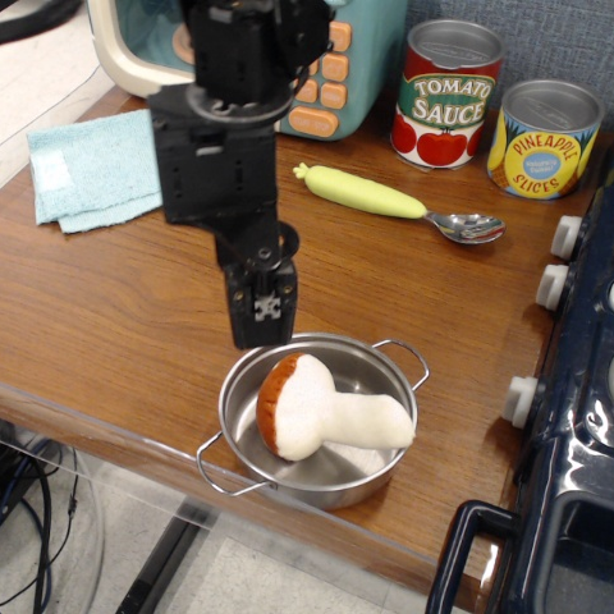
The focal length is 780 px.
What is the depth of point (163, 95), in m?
0.30
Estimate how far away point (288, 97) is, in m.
0.29
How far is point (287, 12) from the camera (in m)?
0.26
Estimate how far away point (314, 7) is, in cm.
27.7
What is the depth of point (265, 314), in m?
0.31
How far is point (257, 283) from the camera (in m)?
0.31
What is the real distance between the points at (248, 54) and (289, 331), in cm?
11.9
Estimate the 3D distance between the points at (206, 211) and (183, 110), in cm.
4.3
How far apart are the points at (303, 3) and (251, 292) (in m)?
0.11
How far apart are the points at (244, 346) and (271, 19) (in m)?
0.14
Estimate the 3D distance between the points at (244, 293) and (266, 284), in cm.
1.4
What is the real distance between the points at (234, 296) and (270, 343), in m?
0.04
